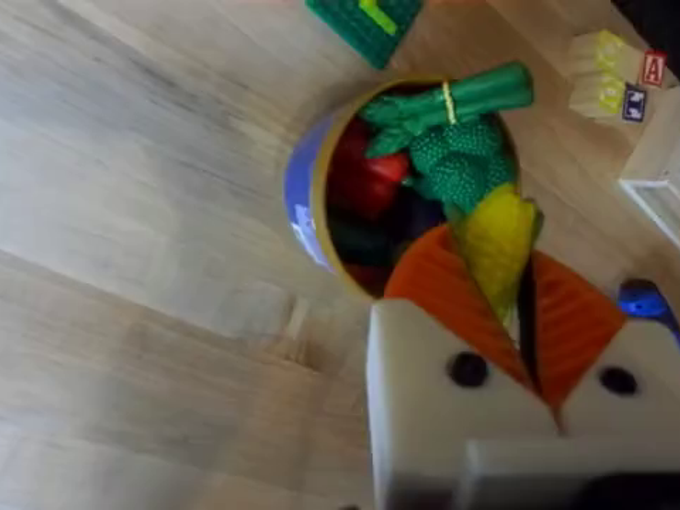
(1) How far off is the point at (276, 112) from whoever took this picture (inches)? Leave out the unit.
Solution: 14.3
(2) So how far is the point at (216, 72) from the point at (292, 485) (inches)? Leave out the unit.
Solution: 11.8
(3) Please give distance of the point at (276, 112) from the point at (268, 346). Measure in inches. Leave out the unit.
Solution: 6.5
